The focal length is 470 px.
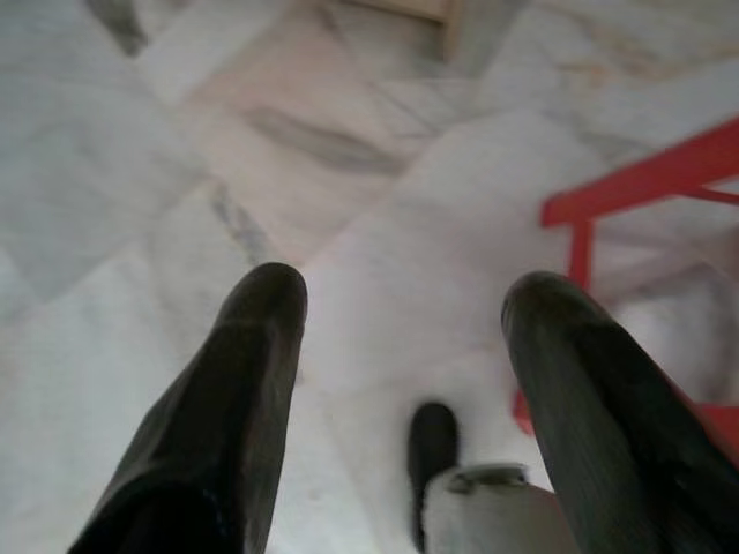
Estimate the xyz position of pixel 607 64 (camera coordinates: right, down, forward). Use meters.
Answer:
(0.419, -0.371, 0.827)

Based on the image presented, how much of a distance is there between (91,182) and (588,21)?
917 mm

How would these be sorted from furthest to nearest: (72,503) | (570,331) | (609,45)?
(609,45)
(72,503)
(570,331)

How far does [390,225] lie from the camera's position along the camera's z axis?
0.701 m

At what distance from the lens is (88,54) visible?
84.4cm

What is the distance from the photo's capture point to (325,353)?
0.673 metres

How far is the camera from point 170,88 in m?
0.814

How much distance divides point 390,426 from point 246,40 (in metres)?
0.683

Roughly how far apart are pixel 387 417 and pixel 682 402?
0.626 metres

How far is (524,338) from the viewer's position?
9.3 centimetres

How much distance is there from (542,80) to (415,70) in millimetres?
224

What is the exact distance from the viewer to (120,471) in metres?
0.061

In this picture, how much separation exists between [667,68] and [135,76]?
0.948 meters

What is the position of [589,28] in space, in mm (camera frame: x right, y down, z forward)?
(389, -438, 833)

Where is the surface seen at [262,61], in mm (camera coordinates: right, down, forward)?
(-186, -362, 801)

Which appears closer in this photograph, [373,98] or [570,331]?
[570,331]

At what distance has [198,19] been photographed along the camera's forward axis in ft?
2.718

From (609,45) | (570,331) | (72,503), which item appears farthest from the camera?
(609,45)

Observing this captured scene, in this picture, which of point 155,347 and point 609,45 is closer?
point 155,347

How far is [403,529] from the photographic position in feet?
2.090

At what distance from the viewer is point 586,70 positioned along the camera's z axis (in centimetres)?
82.2

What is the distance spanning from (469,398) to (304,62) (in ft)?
1.991

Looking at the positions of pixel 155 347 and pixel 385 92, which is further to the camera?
pixel 385 92
